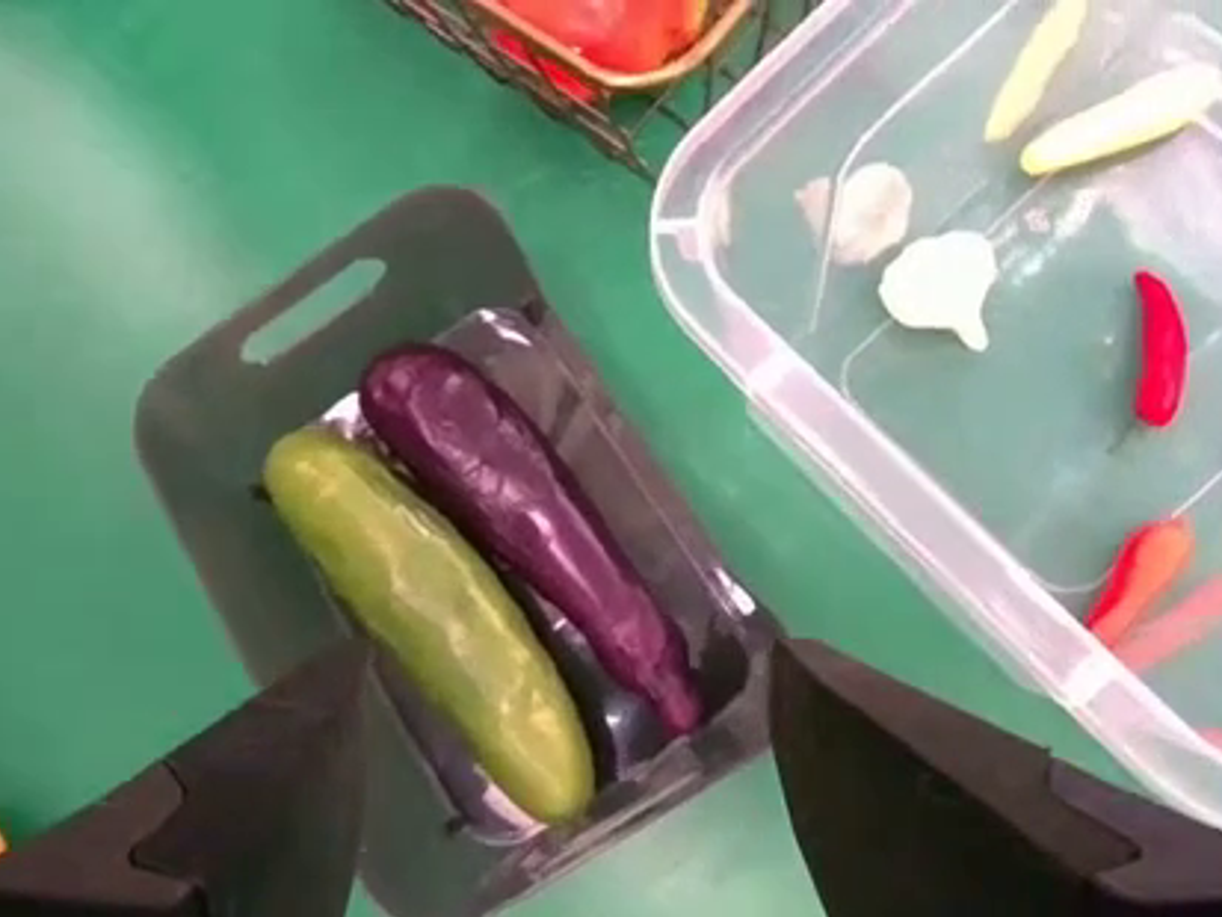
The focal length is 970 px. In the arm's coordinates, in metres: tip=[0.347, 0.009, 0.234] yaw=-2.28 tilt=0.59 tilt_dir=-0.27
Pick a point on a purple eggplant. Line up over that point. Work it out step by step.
Purple eggplant: at (525, 528)
Spot straight below the gripper: (724, 699)
Offset right in the image ~ -0.062 m
Offset up in the image ~ 0.055 m
Image right, in the arm's axes = (cos(yaw), sin(yaw)) = (cos(-2.28), sin(-2.28)) = (-0.651, -0.759)
Image up, in the arm's axes = (-sin(yaw), cos(yaw)) = (0.759, -0.651)
Move = offset right * image right + offset up * image up = -0.062 * (-0.651, -0.759) + 0.055 * (0.759, -0.651) = (0.082, 0.011) m
Target = tip + move = (0.347, 0.009) + (0.082, 0.011) = (0.429, 0.020) m
Length of the move = sqrt(0.082**2 + 0.011**2) = 0.083 m
Lined up before the move (within 0.02 m)? 0.083 >= 0.02, so no
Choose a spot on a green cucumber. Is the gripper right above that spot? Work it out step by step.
Green cucumber: at (427, 619)
Spot straight below the gripper: (724, 699)
Offset right in the image ~ -0.092 m
Offset up in the image ~ 0.024 m
Image right, in the arm's axes = (cos(yaw), sin(yaw)) = (cos(-2.28), sin(-2.28)) = (-0.651, -0.759)
Image up, in the arm's axes = (-sin(yaw), cos(yaw)) = (0.759, -0.651)
Move = offset right * image right + offset up * image up = -0.092 * (-0.651, -0.759) + 0.024 * (0.759, -0.651) = (0.078, 0.054) m
Target = tip + move = (0.347, 0.009) + (0.078, 0.054) = (0.425, 0.063) m
Length of the move = sqrt(0.078**2 + 0.054**2) = 0.095 m
Lined up (within 0.02 m)? 0.095 >= 0.02, so no
